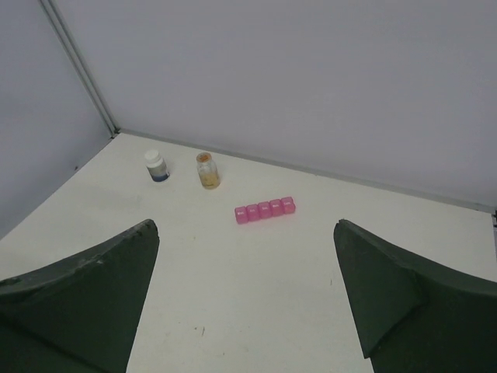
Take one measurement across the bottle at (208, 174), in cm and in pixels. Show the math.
Physical size ≈ 10.0 cm
Opposite edges: (202, 152), (212, 188)
Apparent size = √((212 - 202)² + (188 - 152)²) = 37 px
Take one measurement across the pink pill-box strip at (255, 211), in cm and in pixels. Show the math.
Physical size ≈ 14.2 cm
Opposite edges: (235, 216), (293, 204)
Apparent size = √((293 - 235)² + (216 - 204)²) = 59 px
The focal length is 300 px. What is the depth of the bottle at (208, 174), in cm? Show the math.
Depth = focal length · physical size / apparent size = 300 · 10.0 / 37 = 81.1 cm
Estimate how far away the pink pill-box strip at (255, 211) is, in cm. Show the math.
Depth = focal length · physical size / apparent size = 300 · 14.2 / 59 = 72.2 cm
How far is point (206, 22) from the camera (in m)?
0.669
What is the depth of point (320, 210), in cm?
72.5
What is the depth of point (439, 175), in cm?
68.8
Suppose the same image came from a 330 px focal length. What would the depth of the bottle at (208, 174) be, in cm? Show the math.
Depth = focal length · physical size / apparent size = 330 · 10.0 / 37 = 89.2 cm
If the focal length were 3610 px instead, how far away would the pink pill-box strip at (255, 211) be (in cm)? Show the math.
Depth = focal length · physical size / apparent size = 3610 · 14.2 / 59 = 868.8 cm
